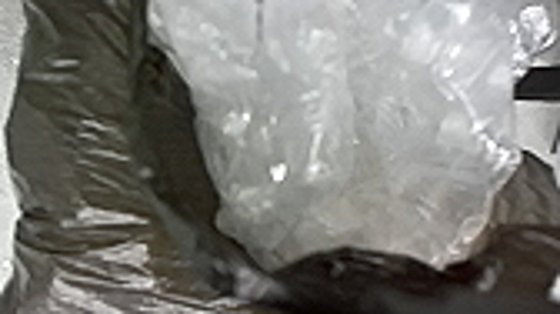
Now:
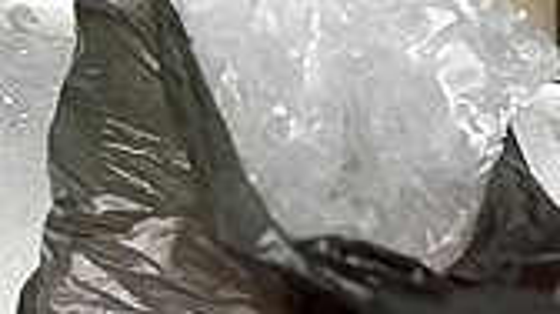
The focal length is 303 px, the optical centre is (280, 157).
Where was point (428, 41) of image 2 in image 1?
out of view
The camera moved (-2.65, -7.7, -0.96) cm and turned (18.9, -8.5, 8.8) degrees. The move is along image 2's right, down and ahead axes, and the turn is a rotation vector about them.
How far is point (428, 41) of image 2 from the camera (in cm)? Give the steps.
Same point in image 1: out of view, so can't triangulate
Estimated depth ≈ 15.0 cm
